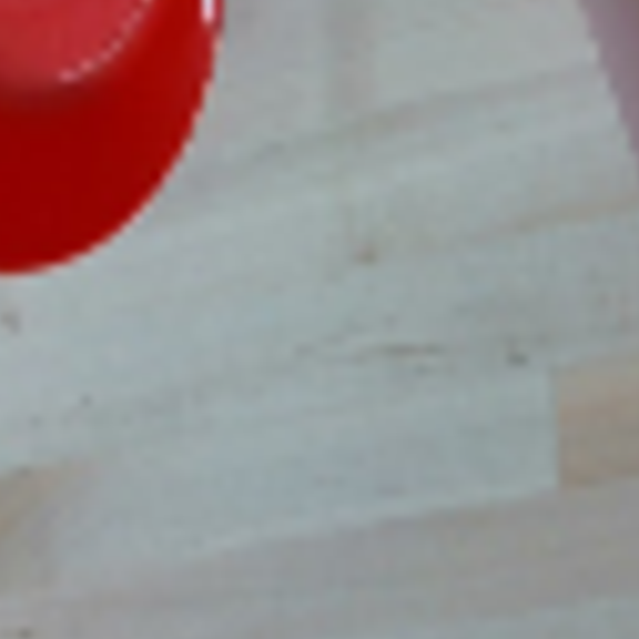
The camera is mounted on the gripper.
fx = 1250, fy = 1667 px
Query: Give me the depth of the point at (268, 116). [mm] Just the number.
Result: 326
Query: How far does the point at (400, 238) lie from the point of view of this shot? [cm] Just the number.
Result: 34.1
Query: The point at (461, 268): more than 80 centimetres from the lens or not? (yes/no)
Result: no
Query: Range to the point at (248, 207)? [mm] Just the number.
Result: 336
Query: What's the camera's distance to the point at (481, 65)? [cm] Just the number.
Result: 32.2
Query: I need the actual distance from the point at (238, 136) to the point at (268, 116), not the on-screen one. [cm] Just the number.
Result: 0.9
